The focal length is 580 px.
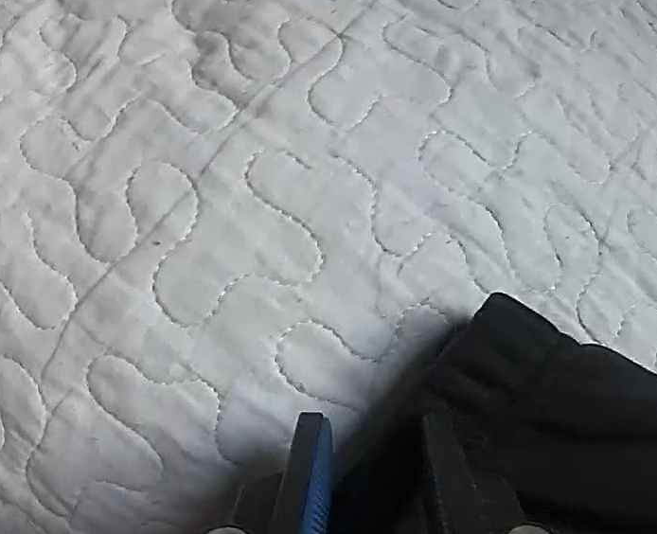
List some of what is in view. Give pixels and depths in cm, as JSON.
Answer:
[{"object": "white quilted bed", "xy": [305, 84], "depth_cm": 16.1}]

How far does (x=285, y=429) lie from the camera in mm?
136

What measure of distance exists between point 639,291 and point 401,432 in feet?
0.29

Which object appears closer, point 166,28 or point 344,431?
point 344,431

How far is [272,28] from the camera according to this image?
0.17 metres

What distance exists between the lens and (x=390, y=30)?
0.17m

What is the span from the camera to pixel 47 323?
0.14 metres

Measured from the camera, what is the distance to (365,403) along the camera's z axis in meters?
0.14

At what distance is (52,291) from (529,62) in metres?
0.16

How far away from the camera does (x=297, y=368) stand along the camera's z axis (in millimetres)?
139

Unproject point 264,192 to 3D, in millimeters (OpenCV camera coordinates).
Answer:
(-17, -19, 149)

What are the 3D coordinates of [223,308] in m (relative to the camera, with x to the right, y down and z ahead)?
(-0.026, 0.010, 0.141)

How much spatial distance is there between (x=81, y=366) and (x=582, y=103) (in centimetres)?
16.9

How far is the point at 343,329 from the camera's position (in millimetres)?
143

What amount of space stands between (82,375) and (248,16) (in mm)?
115

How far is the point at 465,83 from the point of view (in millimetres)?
168

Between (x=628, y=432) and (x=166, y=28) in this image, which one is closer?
(x=628, y=432)

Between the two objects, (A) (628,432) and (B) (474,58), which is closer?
(A) (628,432)
